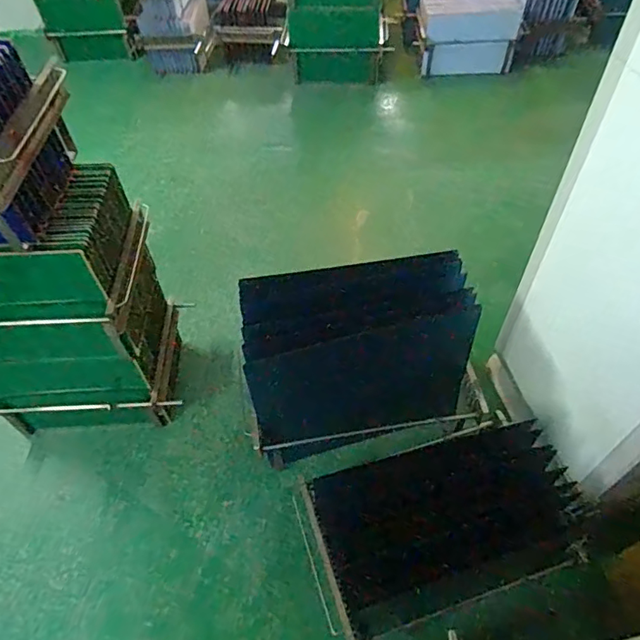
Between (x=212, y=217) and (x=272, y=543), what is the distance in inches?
63.41

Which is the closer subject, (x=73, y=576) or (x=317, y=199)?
(x=73, y=576)

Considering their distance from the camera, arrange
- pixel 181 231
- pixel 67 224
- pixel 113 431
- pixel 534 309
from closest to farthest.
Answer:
1. pixel 67 224
2. pixel 534 309
3. pixel 113 431
4. pixel 181 231

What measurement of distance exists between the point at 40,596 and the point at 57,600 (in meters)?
0.059

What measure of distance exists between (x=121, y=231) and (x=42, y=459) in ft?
2.952

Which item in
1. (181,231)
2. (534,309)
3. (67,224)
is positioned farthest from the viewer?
(181,231)

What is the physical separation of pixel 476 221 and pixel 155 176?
1692mm

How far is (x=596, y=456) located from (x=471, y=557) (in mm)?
445

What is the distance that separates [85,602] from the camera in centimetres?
146.2

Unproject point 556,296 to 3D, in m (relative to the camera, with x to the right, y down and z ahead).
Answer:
(0.663, -0.065, 1.422)

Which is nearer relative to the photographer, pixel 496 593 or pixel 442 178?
pixel 496 593

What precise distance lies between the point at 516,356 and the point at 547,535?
581mm

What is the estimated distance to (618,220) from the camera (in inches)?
44.60

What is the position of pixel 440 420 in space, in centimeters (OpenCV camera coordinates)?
(38.1, 31.9, 160.5)

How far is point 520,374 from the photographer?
1.705 metres

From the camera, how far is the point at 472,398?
1.608 m

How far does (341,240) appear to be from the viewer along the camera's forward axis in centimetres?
242.6

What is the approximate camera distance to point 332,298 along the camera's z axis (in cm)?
154.8

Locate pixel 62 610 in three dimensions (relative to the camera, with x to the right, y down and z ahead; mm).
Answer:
(-734, 830, 1450)

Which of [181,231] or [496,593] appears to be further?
[181,231]

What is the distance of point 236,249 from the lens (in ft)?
7.886

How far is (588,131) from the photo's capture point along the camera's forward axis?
1153 mm

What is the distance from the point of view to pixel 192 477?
1.663 metres
